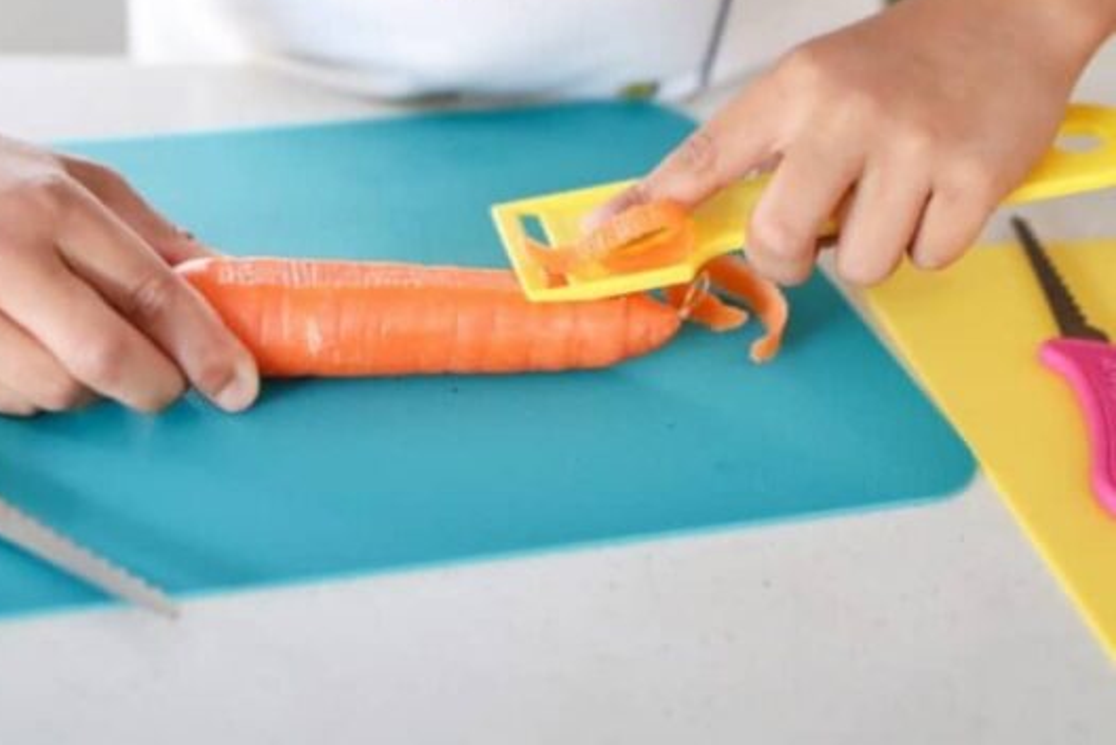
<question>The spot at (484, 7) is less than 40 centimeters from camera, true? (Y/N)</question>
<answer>N</answer>
